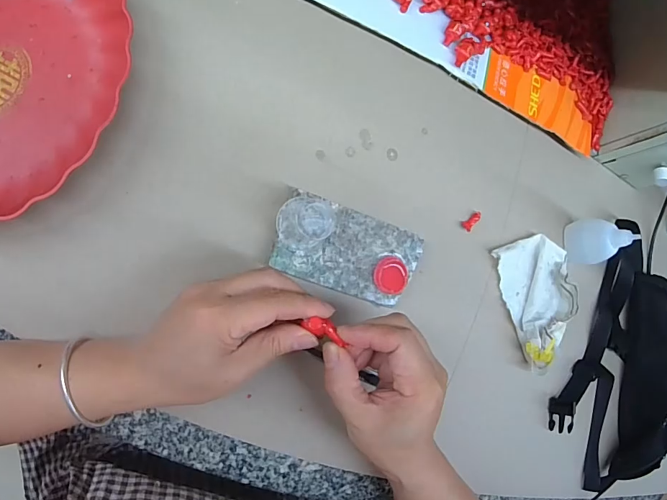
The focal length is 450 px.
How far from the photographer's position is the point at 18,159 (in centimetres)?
27.3

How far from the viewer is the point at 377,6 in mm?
359

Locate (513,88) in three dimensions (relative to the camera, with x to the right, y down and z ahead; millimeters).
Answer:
(192, -155, 411)

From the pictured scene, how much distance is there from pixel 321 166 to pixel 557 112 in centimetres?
28.4

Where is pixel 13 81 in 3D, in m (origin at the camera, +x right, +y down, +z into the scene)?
(-0.254, -0.127, 0.267)

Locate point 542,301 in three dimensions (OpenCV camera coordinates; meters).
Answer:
(0.212, 0.059, 0.414)

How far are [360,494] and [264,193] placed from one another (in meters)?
0.28

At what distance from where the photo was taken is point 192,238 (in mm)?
314

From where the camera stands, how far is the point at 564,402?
42.0 cm

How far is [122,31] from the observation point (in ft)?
0.84

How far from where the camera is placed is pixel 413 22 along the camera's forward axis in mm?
370

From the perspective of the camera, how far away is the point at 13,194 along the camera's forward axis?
26.5cm

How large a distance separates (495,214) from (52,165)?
38.9cm

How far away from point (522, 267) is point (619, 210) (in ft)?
0.69

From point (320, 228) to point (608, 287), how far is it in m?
0.39

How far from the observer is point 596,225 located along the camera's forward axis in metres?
0.41

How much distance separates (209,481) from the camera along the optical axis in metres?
0.35
